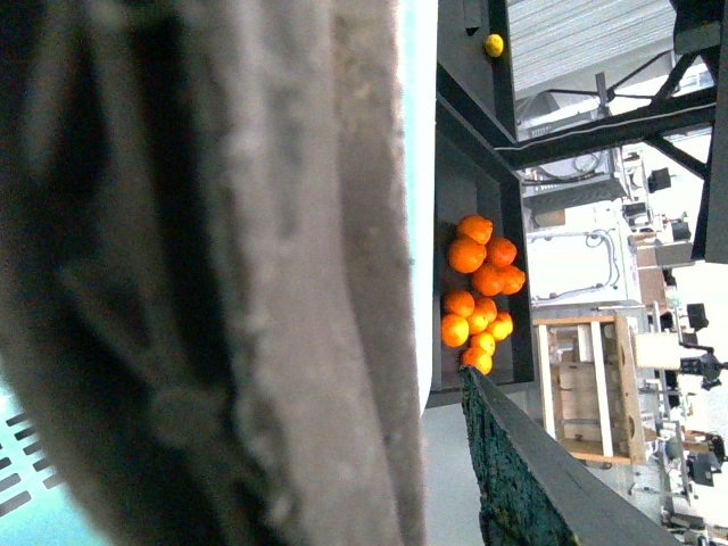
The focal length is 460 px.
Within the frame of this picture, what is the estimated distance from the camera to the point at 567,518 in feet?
0.197

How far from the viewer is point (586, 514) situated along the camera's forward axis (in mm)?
61

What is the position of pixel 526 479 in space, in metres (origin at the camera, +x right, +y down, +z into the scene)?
(0.025, 0.031, 0.070)

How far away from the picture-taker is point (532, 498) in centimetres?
6.8

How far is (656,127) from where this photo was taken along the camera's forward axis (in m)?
1.089

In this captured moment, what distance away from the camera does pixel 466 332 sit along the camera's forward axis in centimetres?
95.2

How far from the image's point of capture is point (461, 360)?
1.006 m

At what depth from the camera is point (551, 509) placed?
0.206 ft

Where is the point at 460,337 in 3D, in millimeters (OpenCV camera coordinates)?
(199, 119, 938)

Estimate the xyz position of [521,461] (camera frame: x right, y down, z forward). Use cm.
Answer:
(2.5, 2.9, 7.2)

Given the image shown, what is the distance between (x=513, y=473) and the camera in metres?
0.074

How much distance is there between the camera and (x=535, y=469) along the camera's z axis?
6.9 centimetres
